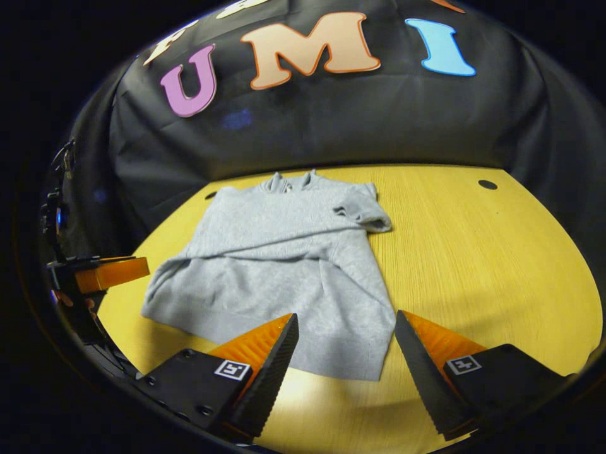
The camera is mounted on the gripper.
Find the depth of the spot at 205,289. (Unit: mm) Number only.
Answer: 277
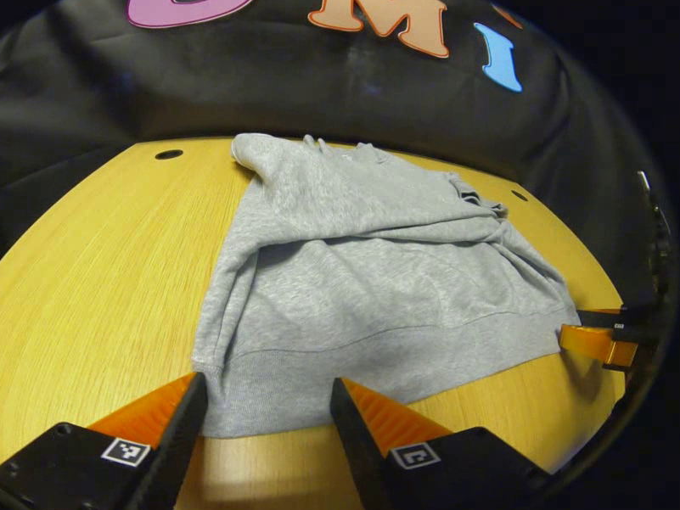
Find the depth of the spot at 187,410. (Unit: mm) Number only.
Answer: 84
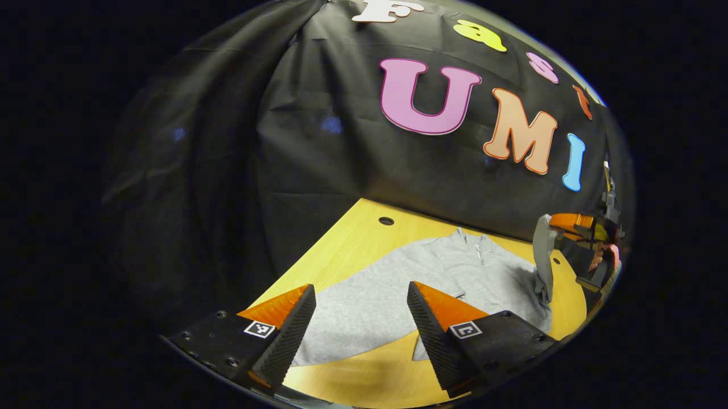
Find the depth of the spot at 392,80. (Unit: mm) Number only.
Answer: 455
